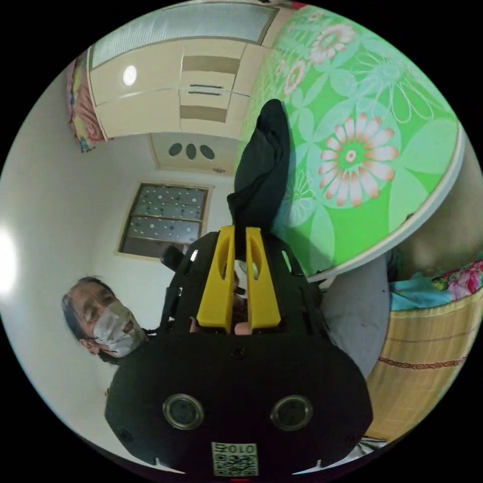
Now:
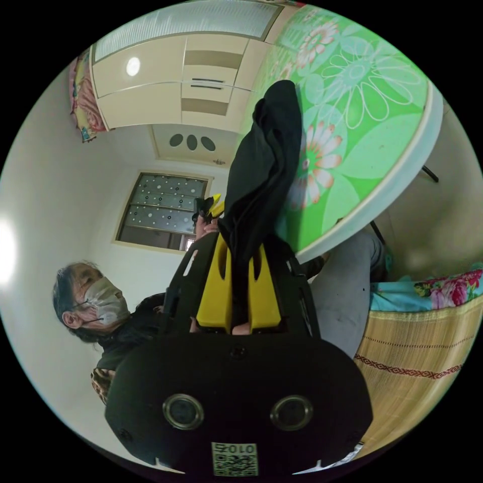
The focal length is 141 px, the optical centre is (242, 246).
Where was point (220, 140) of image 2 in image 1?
[219, 148]
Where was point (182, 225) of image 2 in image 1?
[185, 235]
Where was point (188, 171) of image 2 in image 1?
[188, 180]
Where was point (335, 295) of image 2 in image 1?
[356, 299]
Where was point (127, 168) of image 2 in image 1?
[127, 179]
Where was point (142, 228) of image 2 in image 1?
[145, 239]
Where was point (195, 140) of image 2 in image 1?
[194, 149]
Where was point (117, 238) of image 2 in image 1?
[120, 250]
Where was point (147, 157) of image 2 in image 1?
[146, 168]
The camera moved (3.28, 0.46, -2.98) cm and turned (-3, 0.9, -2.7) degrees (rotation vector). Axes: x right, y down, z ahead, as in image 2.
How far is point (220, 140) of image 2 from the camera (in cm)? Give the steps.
Match in image 1: (219, 148)
Lens distortion: too large to triangulate
Depth by eye ≈ 172.7 cm
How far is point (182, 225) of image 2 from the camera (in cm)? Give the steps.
Match in image 1: (185, 235)
Lens distortion: small
Without the rotation = (185, 235) rotated by (3, -0.9, 2.7) degrees = (183, 225)
Shift in x = 183 - 182 = 1 px, too small to triangulate
Depth by eye ≈ 212.0 cm
